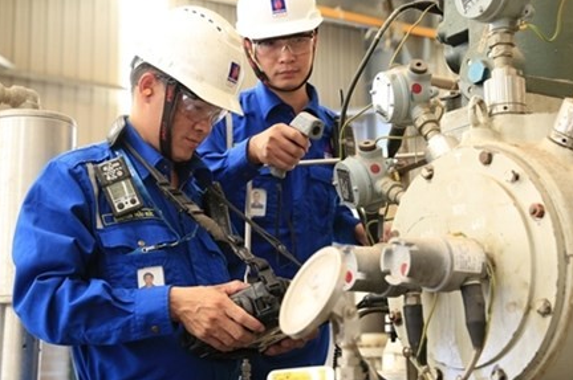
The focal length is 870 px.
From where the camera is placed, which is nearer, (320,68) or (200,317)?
(200,317)

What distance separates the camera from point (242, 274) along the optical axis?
1569 millimetres

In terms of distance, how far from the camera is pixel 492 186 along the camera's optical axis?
0.90 metres

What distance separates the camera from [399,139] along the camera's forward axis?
129 centimetres

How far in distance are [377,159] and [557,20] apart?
315mm

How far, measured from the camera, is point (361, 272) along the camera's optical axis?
876 mm

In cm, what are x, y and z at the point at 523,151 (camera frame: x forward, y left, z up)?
(90, -24, 4)

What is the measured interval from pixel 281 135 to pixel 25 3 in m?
4.35

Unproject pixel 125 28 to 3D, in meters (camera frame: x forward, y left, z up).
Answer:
(5.77, 1.08, 1.08)

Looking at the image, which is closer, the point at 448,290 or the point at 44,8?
the point at 448,290

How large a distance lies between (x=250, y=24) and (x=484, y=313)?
1.15 metres

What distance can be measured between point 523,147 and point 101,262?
70 cm

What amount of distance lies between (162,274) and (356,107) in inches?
196

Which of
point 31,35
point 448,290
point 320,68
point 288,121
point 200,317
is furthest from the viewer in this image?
point 320,68

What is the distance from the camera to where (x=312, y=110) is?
1890 millimetres

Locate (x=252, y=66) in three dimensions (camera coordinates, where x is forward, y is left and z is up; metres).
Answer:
(1.94, 0.08, 0.28)

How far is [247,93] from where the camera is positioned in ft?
6.27

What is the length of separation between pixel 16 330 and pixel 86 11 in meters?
4.00

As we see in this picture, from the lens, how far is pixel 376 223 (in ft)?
4.94

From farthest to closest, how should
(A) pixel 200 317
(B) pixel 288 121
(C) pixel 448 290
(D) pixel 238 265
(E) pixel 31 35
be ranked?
(E) pixel 31 35 > (B) pixel 288 121 > (D) pixel 238 265 > (A) pixel 200 317 > (C) pixel 448 290

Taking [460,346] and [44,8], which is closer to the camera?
[460,346]

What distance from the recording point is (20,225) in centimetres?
131

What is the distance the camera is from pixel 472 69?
109 cm
